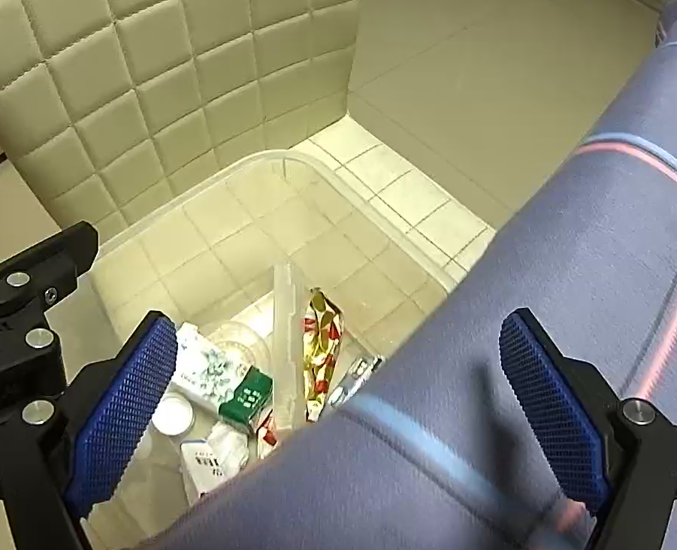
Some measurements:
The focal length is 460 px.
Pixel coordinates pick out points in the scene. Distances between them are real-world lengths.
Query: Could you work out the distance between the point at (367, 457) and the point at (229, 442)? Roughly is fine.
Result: Around 28 centimeters, point to point.
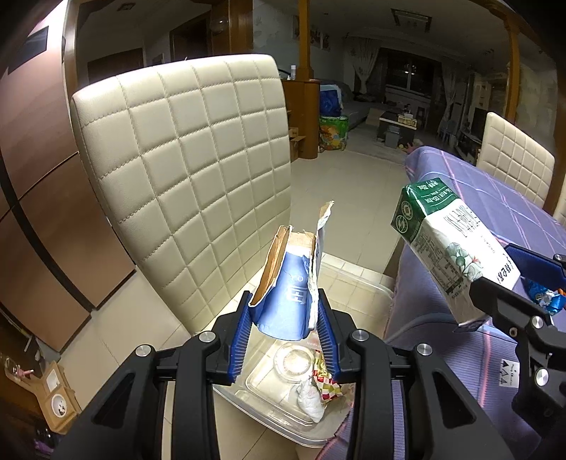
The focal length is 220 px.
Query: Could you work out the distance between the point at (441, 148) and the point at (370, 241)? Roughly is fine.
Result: Around 346 centimeters, point to point.
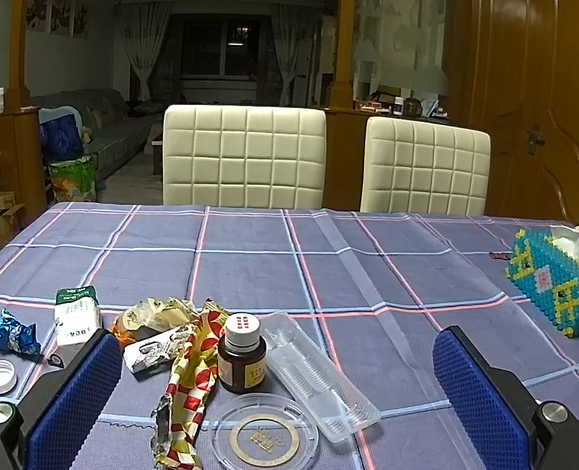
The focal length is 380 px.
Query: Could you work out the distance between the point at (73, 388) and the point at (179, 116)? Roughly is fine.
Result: Around 85 centimeters, point to point.
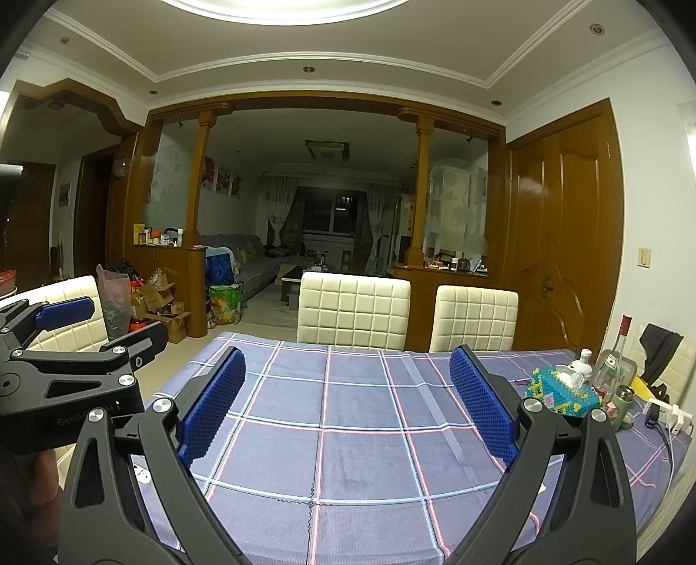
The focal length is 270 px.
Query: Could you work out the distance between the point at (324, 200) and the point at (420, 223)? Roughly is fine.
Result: Around 306 centimeters, point to point.
